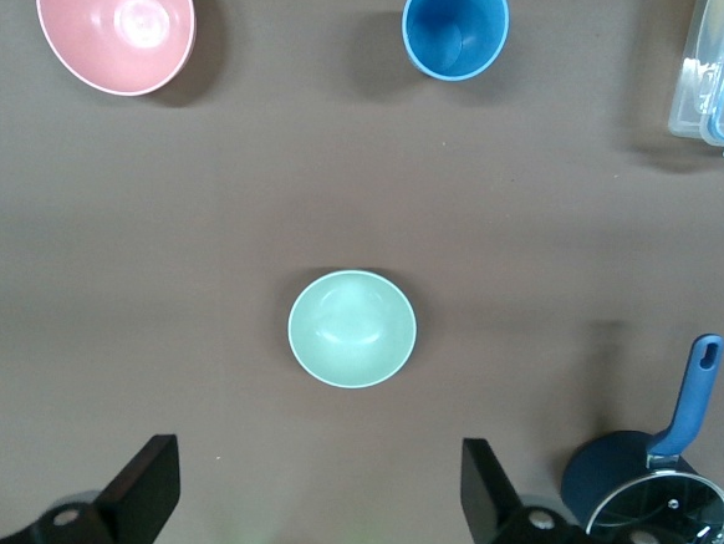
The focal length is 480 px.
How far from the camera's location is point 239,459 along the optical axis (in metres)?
0.62

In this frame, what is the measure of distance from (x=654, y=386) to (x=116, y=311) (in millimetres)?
662

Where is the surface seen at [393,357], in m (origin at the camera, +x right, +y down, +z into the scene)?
(0.035, 0.095, 0.533)

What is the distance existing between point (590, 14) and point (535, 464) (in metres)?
0.53

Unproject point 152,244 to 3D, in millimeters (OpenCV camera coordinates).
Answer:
(-235, -31, 536)

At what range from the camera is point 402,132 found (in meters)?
0.51

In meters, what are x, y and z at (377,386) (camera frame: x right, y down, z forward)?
(0.019, 0.141, 0.594)

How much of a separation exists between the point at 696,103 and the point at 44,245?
2.293 feet

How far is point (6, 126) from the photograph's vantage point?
1.629ft

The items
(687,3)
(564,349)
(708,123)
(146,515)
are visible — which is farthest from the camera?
(564,349)

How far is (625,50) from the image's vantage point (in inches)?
19.15

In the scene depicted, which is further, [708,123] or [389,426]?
[389,426]

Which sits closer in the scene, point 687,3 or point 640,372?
point 687,3

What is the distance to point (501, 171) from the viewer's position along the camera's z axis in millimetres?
520

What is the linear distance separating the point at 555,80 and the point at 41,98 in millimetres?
530

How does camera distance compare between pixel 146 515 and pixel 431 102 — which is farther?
pixel 431 102

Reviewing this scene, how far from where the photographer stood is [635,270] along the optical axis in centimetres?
55.5

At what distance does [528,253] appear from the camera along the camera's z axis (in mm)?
547

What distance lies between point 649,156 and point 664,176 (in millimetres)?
29

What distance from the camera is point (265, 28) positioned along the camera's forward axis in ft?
1.56

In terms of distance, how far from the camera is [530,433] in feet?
2.03

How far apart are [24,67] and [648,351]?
76.3cm

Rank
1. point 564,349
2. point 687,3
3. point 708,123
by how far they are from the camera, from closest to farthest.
1. point 708,123
2. point 687,3
3. point 564,349
